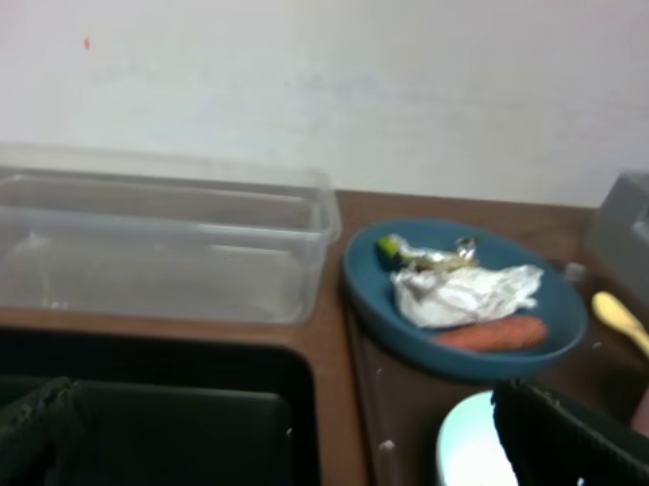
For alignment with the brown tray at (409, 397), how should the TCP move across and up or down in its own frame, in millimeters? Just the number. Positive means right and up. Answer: [90, -173]
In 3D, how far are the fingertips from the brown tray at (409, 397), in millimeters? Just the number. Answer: 260
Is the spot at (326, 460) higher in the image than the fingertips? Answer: no
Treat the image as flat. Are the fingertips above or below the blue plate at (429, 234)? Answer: below
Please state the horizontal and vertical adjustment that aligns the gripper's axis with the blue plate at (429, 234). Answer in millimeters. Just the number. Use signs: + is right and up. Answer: [152, -126]
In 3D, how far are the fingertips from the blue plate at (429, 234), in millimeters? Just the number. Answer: 409
